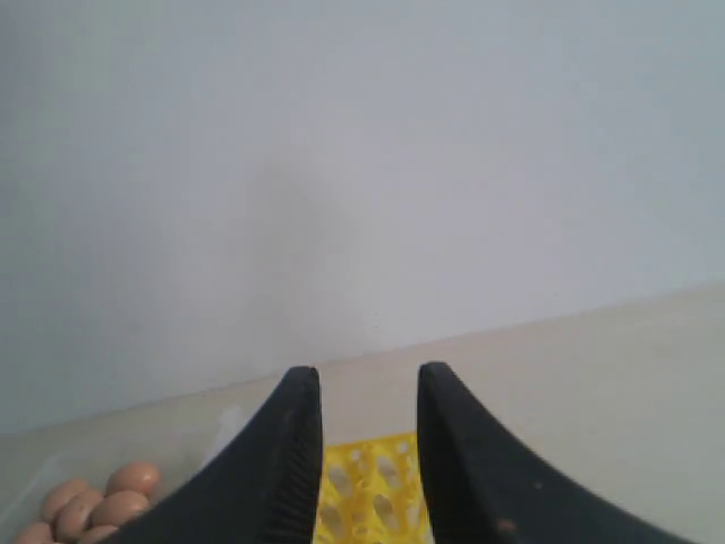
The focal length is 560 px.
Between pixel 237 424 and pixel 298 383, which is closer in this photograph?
pixel 298 383

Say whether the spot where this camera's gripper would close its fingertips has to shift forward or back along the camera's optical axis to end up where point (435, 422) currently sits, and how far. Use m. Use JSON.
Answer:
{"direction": "back", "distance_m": 0.024}

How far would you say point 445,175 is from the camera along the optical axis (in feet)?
2.199

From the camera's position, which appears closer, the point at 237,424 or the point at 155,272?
the point at 237,424

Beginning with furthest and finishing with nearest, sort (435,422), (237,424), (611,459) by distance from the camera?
1. (237,424)
2. (611,459)
3. (435,422)

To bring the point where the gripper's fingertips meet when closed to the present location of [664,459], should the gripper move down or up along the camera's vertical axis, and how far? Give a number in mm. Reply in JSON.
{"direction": "down", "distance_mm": 139}

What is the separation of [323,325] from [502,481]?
0.692m

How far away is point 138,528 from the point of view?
65mm

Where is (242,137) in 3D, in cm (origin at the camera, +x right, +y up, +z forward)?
(-14.2, 13.6, 67.5)

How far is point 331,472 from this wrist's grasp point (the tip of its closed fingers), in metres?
0.462

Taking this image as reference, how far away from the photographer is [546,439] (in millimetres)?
525

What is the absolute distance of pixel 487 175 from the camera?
66.6 cm

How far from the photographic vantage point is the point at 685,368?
0.561m

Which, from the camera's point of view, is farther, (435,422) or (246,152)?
(246,152)

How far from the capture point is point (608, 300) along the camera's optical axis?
710mm

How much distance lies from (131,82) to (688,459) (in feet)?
2.237

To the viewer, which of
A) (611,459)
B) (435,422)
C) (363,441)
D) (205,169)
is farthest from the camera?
(205,169)

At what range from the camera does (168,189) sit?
70.6 centimetres

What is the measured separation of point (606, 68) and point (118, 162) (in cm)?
58.3

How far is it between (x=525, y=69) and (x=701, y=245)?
0.302 m

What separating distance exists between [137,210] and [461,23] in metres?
0.454

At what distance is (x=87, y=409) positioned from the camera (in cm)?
84.0

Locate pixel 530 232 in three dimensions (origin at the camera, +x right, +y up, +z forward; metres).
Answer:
(0.209, 0.022, 0.687)

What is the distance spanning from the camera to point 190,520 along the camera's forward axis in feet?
0.216

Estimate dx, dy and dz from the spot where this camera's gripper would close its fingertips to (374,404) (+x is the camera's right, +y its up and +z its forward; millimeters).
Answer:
(15, -145, 533)

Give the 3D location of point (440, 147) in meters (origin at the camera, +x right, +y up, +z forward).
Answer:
(0.094, 0.121, 0.660)

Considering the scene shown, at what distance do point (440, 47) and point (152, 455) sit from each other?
0.559 metres
